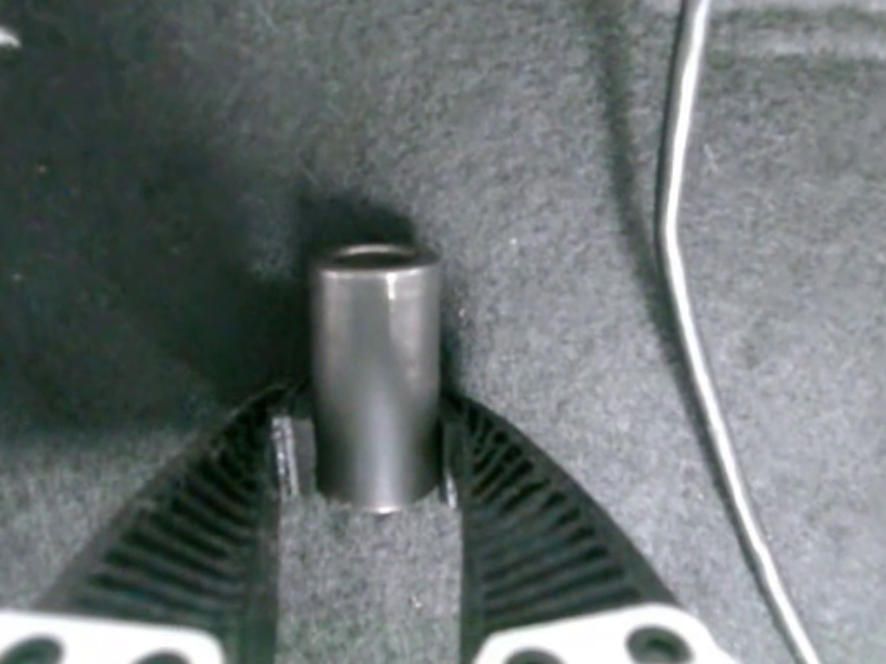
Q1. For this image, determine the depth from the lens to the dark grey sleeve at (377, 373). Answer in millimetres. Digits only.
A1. 108

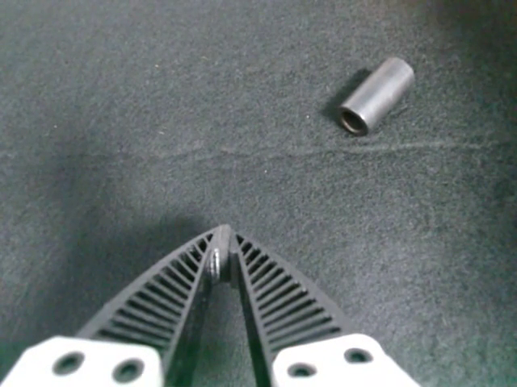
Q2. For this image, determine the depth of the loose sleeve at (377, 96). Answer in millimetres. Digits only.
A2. 166

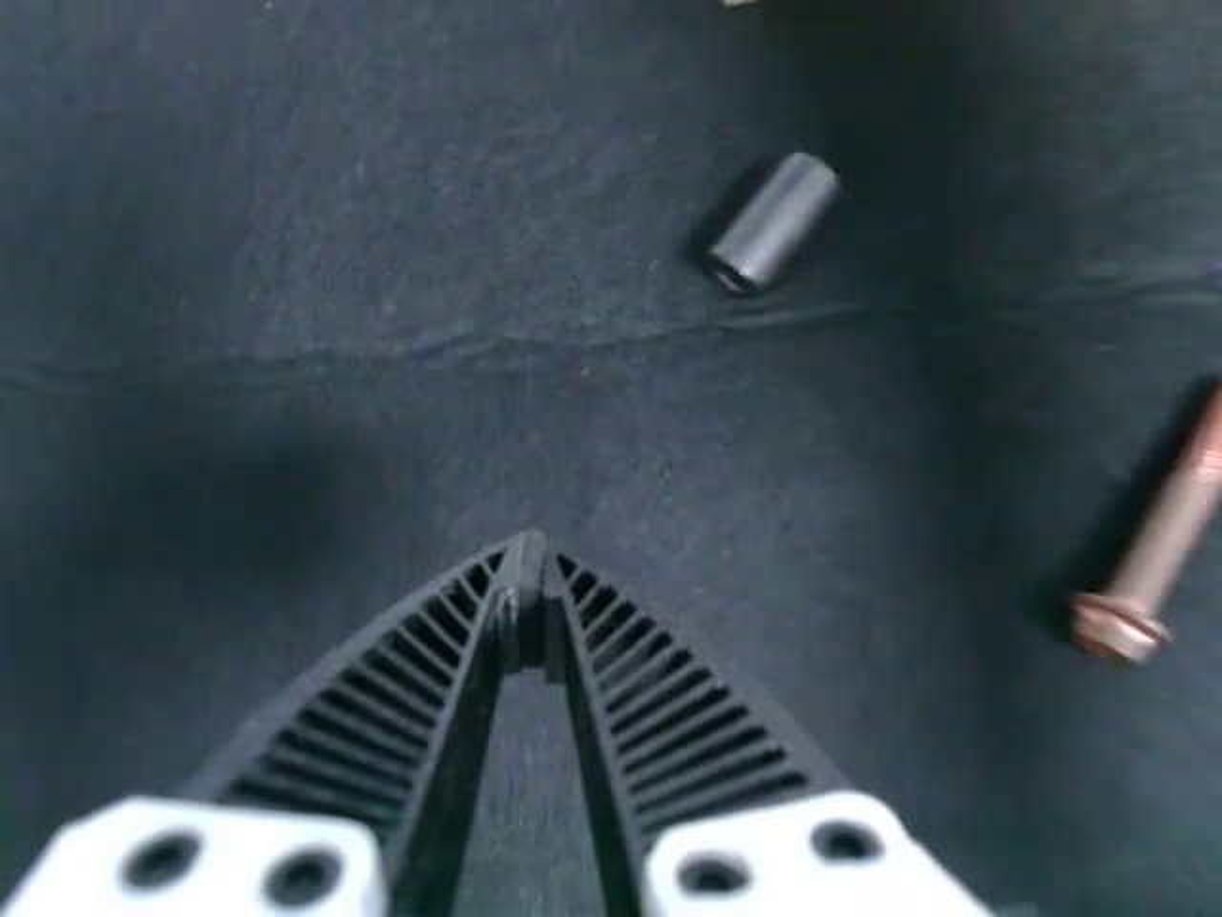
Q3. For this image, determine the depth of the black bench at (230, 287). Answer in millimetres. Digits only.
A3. 229

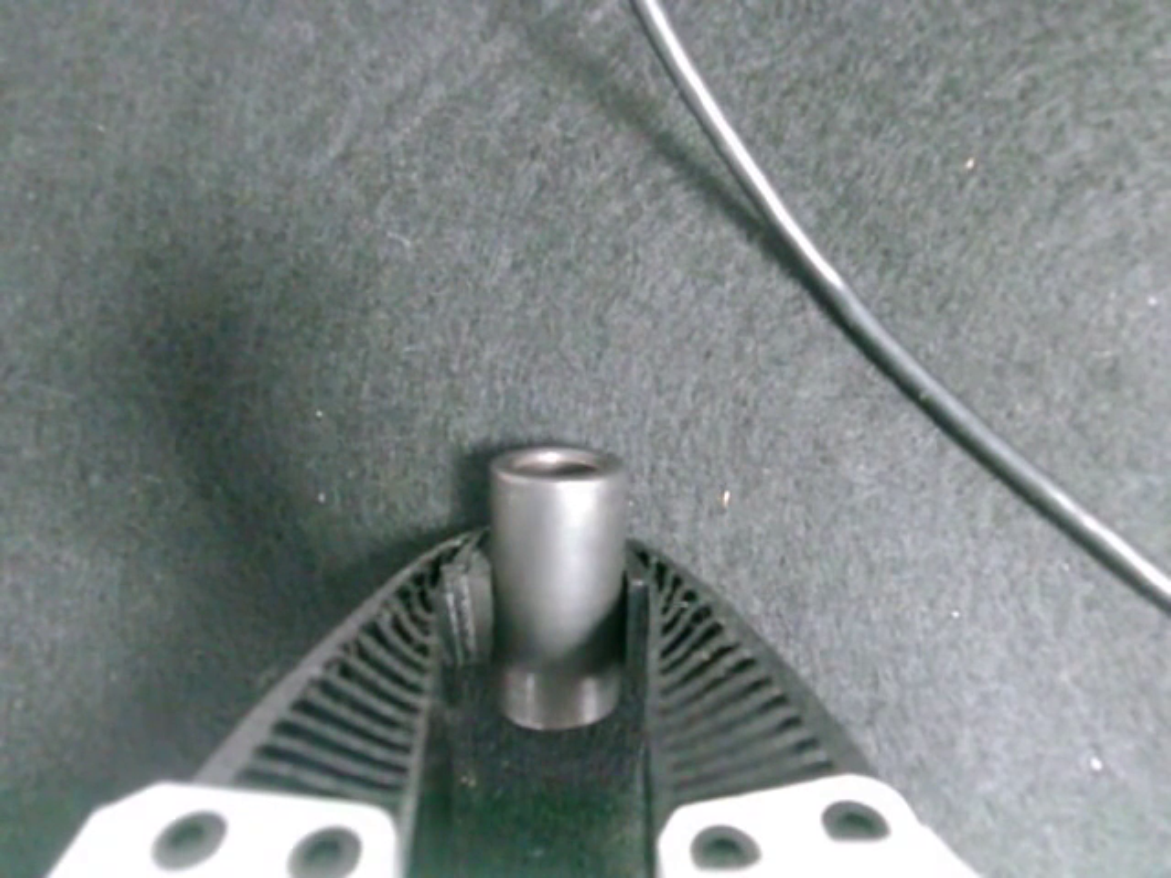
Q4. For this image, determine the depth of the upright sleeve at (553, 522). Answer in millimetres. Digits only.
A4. 109

